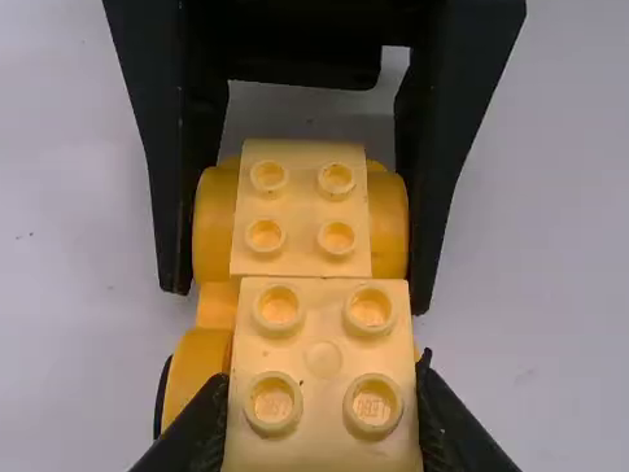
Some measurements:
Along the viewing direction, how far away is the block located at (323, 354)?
around 3.7in
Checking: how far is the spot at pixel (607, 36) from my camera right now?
around 8.4in
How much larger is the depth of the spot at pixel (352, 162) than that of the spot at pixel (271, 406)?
around 1.4in
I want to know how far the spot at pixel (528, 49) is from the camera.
around 8.2in
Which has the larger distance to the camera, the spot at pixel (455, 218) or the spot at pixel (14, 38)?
the spot at pixel (14, 38)
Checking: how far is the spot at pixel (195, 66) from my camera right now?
around 4.9in
